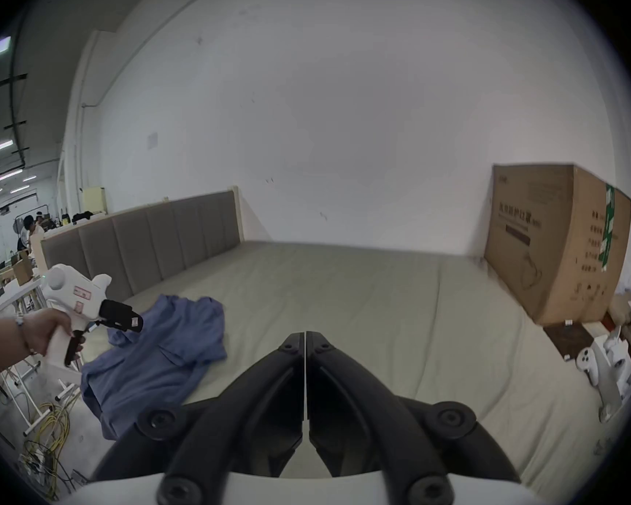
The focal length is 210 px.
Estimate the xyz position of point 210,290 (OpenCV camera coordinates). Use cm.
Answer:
(-39.9, 14.6, 71.8)

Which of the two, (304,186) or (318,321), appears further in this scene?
(304,186)

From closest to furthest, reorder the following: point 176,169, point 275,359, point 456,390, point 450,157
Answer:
point 275,359 < point 456,390 < point 450,157 < point 176,169

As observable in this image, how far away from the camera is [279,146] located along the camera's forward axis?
1.09 m

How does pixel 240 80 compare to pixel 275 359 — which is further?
pixel 240 80

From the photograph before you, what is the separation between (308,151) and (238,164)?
1.630 ft

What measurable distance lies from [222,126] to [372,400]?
1.58m

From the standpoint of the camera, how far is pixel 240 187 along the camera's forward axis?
4.185ft

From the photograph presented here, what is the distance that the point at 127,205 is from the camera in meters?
1.98

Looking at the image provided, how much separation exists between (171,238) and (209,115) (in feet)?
3.29

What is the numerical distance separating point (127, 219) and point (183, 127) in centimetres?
116.0

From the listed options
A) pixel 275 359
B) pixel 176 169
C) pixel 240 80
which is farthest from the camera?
pixel 176 169

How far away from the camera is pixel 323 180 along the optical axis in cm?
108.6

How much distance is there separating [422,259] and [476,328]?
20.36 inches

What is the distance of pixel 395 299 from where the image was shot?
0.63 meters

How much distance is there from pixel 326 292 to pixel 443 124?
0.97 m

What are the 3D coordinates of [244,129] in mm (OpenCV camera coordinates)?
(-445, -790, 1126)

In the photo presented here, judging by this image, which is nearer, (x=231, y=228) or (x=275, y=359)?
(x=275, y=359)

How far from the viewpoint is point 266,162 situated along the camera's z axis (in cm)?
115.8

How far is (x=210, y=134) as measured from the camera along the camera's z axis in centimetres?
121.7

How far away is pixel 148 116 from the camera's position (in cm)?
136.5

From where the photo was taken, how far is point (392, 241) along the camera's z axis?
1067 millimetres

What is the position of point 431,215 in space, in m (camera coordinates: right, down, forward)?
(0.595, -0.187, 0.951)
